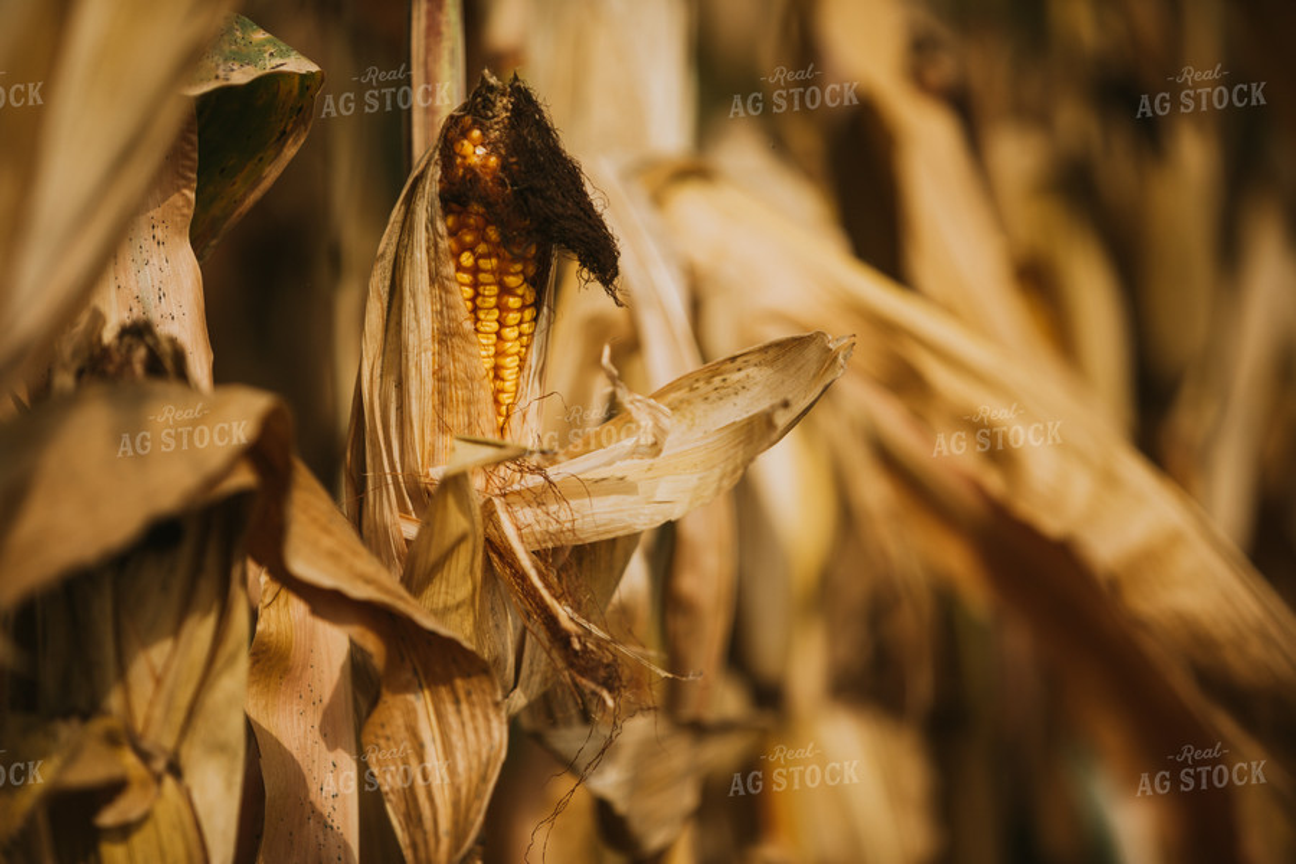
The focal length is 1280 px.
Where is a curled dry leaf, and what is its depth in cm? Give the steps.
Position in the image: (684, 451)
Opposite edges: (523, 534), (851, 344)
Apparent size = √((851 - 523)² + (534 - 344)²) = 379 px
True size ≈ 13.7 cm
Depth = focal length × true size / apparent size = 1280 × 13.7 / 379 = 46.3 cm
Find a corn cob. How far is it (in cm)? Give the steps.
Position in the image: (513, 225)
Opposite edges: (501, 432), (507, 87)
Apparent size = √((507 - 501)² + (432 - 87)²) = 345 px
True size ≈ 12.4 cm
Depth = focal length × true size / apparent size = 1280 × 12.4 / 345 = 46.0 cm
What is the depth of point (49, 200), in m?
0.320
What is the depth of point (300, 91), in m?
0.481
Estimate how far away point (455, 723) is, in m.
0.406
